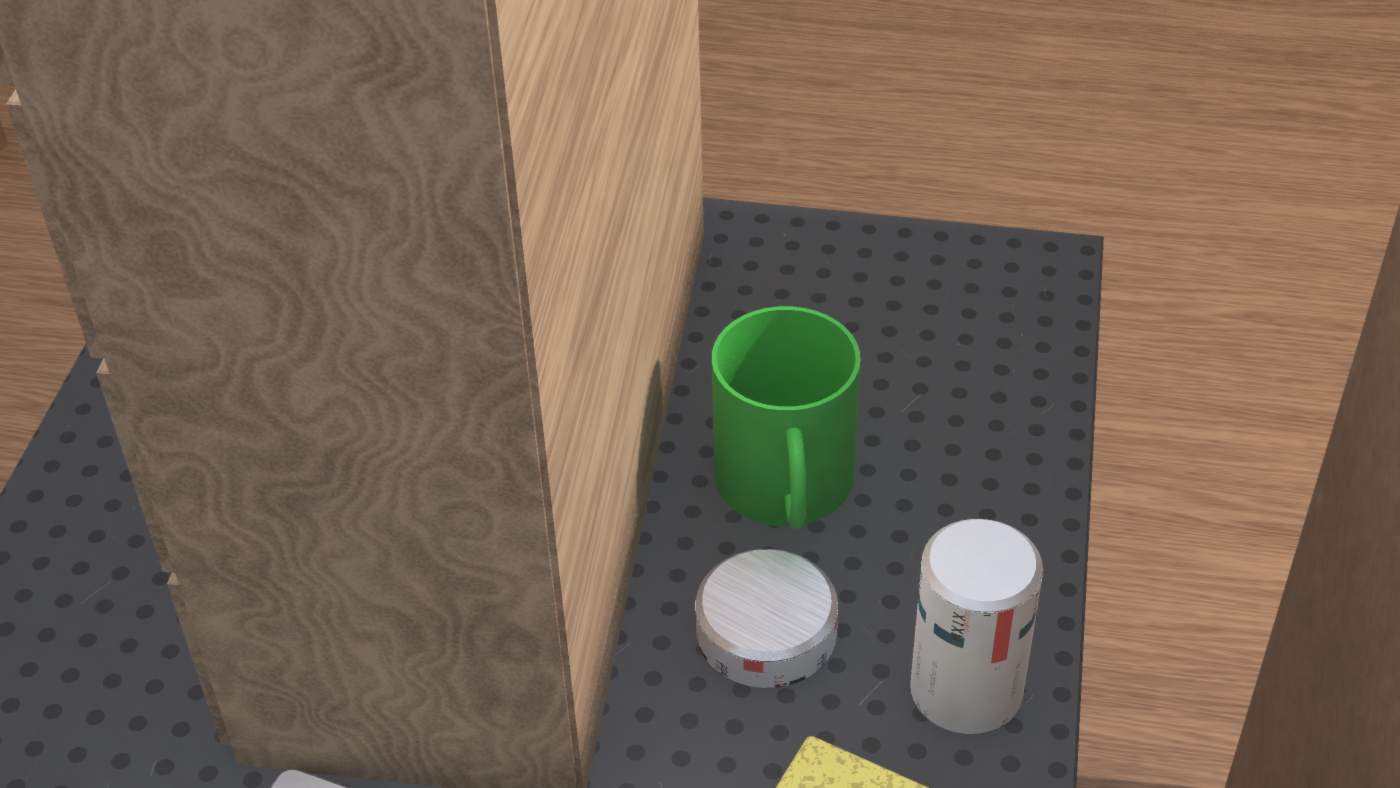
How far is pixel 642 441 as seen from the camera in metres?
1.231

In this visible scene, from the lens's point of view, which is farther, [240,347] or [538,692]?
[538,692]

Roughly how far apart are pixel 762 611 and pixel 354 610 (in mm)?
263

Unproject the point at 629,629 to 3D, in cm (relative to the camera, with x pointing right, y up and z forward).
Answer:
(-4.3, -14.4, 120.5)

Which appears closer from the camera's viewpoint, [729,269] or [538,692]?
[538,692]

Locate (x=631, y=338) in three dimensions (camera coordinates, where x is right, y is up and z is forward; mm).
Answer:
(-40, 32, 1149)

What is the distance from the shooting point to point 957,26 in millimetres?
2839

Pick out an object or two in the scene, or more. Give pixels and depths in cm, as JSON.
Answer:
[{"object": "mug", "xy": [778, 443], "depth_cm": 120.6}]

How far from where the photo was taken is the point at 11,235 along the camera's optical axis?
2.556 metres

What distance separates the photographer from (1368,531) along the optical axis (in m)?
1.383

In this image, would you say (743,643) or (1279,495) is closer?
(743,643)

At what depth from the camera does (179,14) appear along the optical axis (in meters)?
0.761

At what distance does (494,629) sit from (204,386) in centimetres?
20.3

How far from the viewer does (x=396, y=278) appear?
845 millimetres

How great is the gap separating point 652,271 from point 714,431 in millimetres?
114

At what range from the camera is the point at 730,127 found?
8.808 ft

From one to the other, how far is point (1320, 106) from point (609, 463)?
73.63 inches

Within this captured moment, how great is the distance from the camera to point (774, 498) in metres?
1.242
